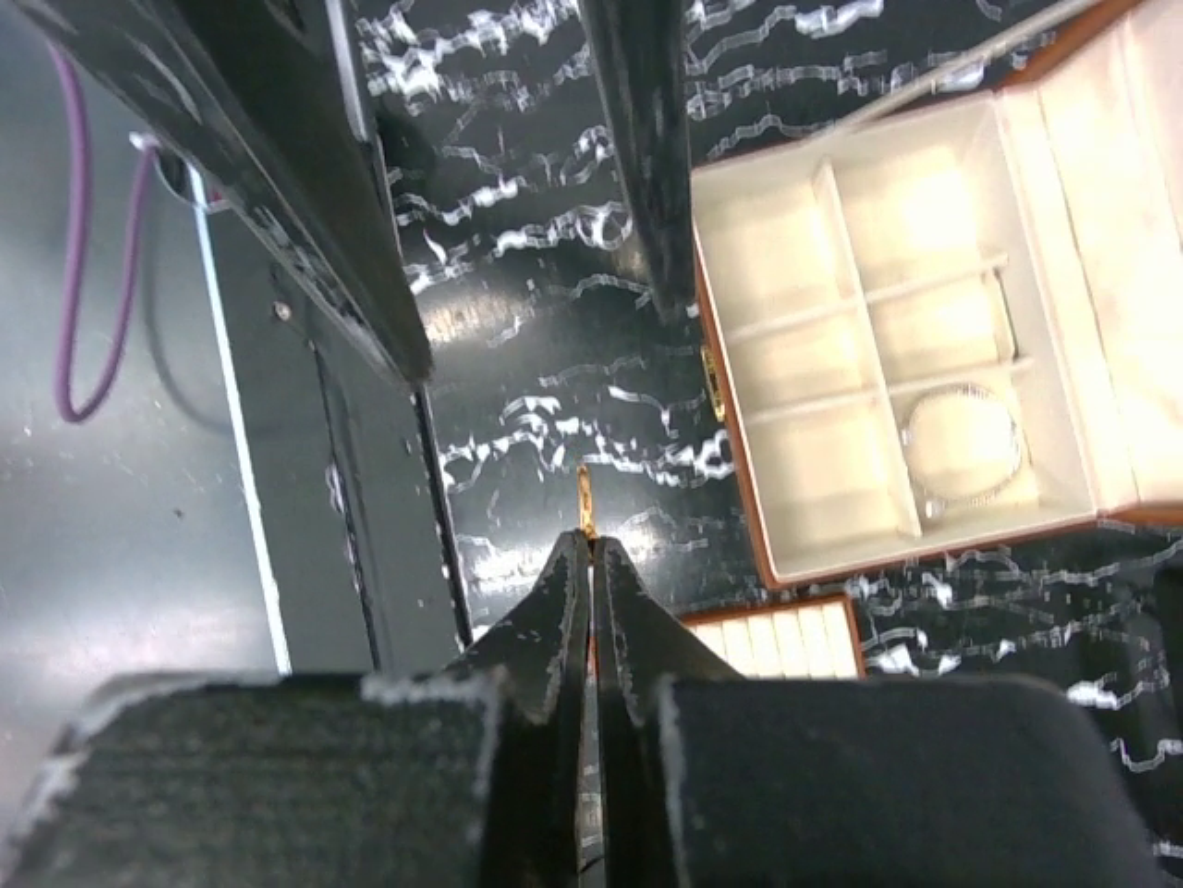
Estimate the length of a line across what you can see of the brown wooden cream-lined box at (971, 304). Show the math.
Physical size ≈ 22.7 cm
Edges: (931, 108), (1020, 535)
Apparent size = √((1020 - 931)² + (535 - 108)²) = 436 px
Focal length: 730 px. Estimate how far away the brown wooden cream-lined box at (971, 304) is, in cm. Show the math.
Depth = focal length × physical size / apparent size = 730 × 22.7 / 436 = 38.0 cm
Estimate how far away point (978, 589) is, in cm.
42.5
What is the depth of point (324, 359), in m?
0.475
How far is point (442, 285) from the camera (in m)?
0.469
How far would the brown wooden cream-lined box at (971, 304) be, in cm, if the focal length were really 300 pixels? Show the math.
Depth = focal length × physical size / apparent size = 300 × 22.7 / 436 = 15.6 cm
